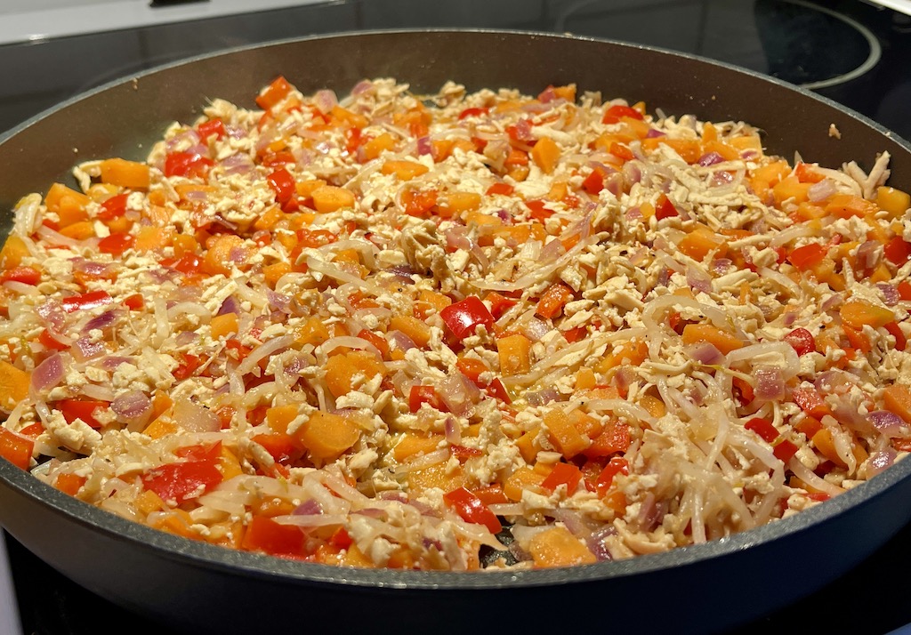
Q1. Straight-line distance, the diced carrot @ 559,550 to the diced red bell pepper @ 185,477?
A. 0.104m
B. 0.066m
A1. A

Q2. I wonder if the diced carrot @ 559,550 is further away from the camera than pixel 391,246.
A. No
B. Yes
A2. A

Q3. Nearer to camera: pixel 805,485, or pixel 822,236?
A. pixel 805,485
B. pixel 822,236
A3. A

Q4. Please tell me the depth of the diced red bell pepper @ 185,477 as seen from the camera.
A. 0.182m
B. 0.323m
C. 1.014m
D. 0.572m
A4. B

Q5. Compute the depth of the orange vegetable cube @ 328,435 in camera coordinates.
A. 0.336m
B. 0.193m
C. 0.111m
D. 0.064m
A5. A

